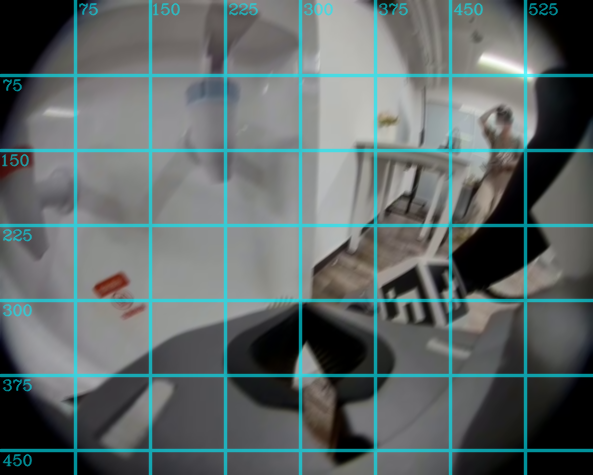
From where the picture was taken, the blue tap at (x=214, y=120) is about 4.4 cm away.
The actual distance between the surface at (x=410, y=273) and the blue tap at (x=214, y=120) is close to 15.9 cm.
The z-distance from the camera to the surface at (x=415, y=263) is 9.1 cm.
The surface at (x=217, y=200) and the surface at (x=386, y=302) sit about 17.2 cm from each other.
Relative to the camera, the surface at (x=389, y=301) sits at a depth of 10.9 cm.
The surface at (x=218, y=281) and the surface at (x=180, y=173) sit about 9.8 cm from each other.
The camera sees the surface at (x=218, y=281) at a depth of 12.0 cm.
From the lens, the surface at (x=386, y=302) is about 11.2 cm away.
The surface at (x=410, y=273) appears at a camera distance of 9.4 cm.
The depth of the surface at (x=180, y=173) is 7.3 cm.
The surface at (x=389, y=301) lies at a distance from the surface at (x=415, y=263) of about 4.3 cm.
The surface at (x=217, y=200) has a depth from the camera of 9.7 cm.
